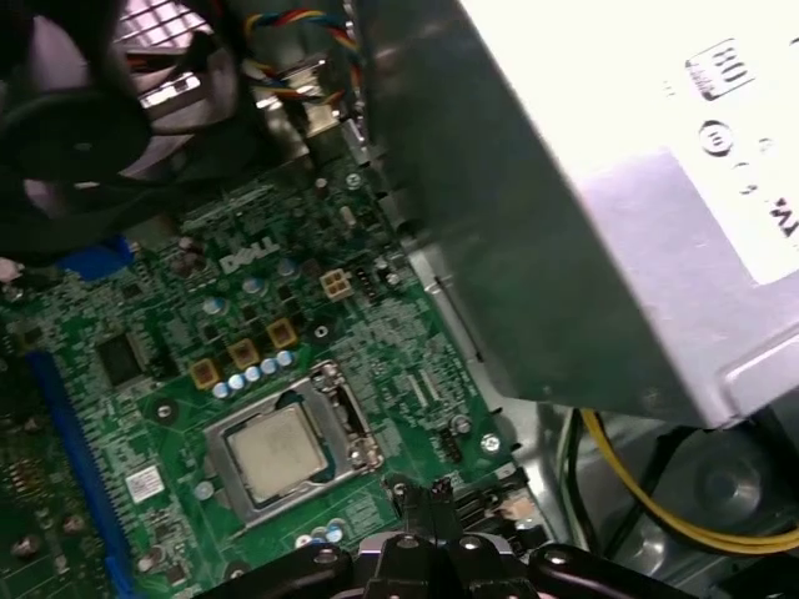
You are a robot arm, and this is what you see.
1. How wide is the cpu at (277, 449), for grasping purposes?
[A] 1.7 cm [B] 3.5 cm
B
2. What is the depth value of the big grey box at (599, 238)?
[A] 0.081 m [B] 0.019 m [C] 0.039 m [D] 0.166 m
A
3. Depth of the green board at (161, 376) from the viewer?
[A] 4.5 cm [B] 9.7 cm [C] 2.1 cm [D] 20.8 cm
D
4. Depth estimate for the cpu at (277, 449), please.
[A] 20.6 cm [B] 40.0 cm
A
